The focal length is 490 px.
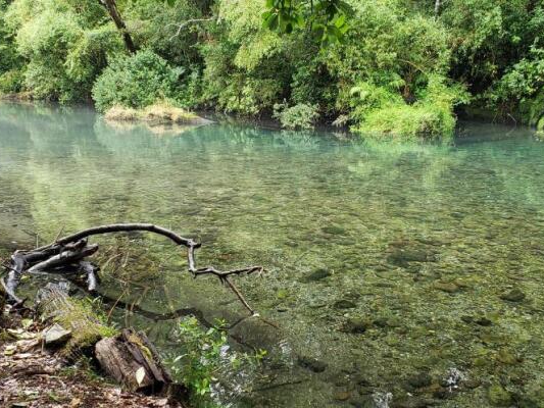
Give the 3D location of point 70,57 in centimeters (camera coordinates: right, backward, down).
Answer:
(-1245, -3047, -907)

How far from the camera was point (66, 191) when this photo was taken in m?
10.4

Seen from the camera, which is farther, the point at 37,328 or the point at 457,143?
the point at 457,143

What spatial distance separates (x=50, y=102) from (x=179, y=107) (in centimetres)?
1734

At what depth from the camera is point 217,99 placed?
94.6 ft

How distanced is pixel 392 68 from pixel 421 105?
2.12 meters

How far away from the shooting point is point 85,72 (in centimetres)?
3190

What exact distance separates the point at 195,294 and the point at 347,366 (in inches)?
81.3

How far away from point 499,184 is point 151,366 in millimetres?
10003

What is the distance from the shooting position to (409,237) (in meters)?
7.48

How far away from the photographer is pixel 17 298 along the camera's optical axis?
4.72 meters

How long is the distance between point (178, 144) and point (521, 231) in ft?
42.9

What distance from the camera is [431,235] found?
7.58 meters

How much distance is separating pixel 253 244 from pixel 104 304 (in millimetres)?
2551

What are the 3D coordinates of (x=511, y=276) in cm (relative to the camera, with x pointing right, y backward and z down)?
(296, -599, 90)

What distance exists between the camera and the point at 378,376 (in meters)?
3.99

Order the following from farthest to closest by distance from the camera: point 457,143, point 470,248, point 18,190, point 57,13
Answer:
1. point 57,13
2. point 457,143
3. point 18,190
4. point 470,248

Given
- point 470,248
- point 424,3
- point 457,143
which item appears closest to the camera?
point 470,248

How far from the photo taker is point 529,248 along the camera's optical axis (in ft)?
22.9

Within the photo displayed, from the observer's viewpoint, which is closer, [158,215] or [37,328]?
[37,328]

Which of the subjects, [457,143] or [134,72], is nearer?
[457,143]

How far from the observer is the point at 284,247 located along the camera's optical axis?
23.1 ft

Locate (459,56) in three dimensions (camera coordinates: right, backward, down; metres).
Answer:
(9.22, -23.89, -7.24)
